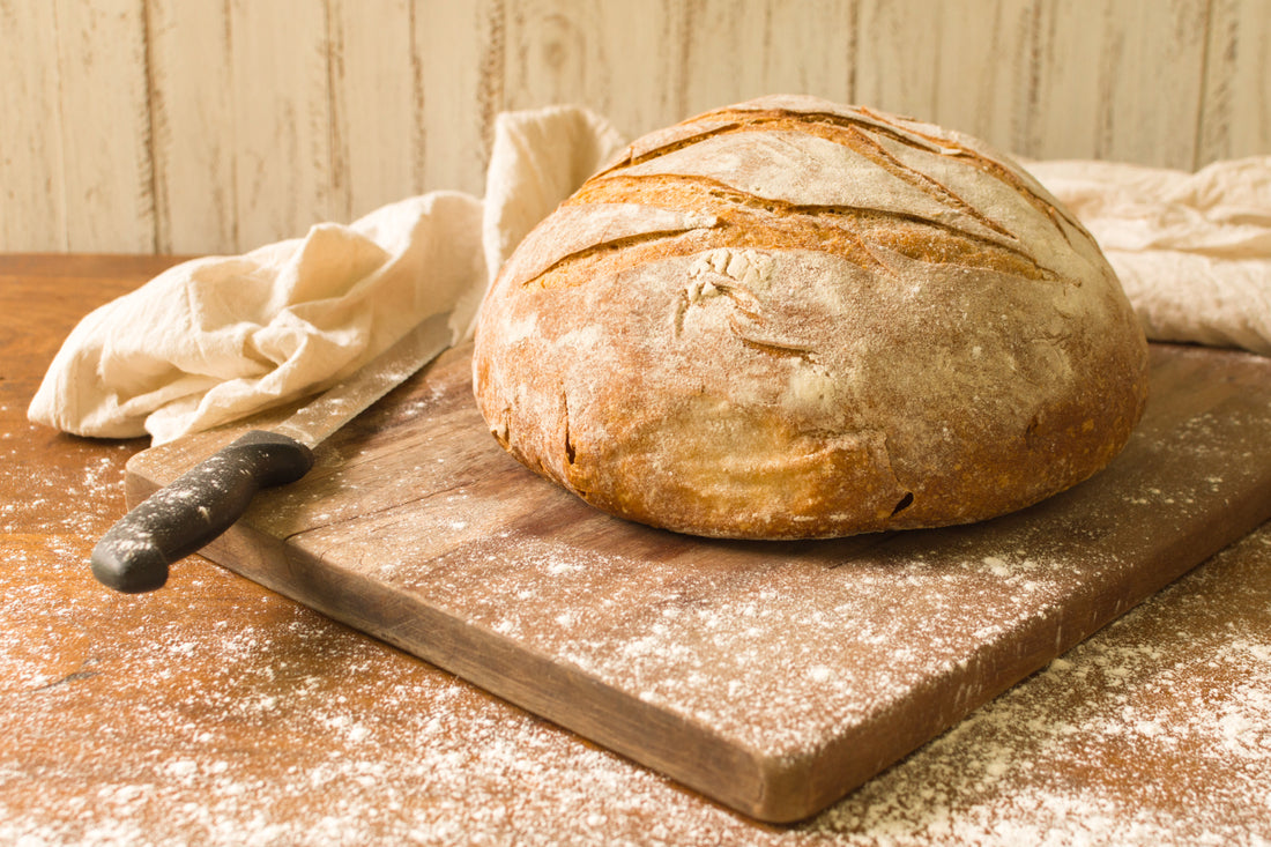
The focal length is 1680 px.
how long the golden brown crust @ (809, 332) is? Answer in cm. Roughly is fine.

25 centimetres.

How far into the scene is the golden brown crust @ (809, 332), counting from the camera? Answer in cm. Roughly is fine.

60 centimetres.

